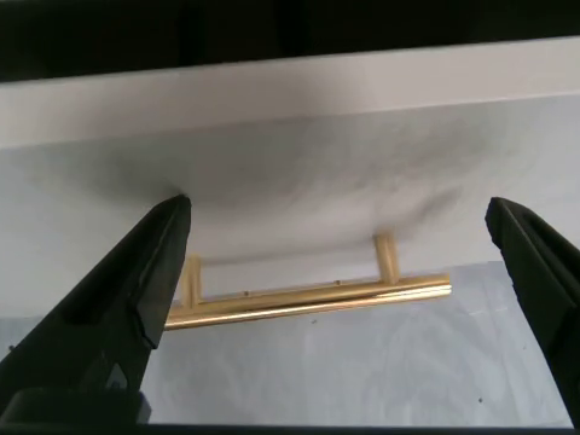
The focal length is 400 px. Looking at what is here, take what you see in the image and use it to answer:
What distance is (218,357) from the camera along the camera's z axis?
1.415 ft

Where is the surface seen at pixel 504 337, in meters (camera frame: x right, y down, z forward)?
(0.245, 0.137, 0.430)

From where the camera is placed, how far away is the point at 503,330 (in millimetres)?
431

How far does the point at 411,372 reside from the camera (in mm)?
410

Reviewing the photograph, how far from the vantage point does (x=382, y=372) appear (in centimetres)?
40.6

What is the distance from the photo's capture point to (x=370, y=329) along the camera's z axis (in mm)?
423

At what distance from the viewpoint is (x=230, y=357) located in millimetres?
432

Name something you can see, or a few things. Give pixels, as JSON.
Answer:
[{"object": "handle", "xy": [314, 296]}]

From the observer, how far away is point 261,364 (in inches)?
17.22

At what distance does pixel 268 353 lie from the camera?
43.6cm
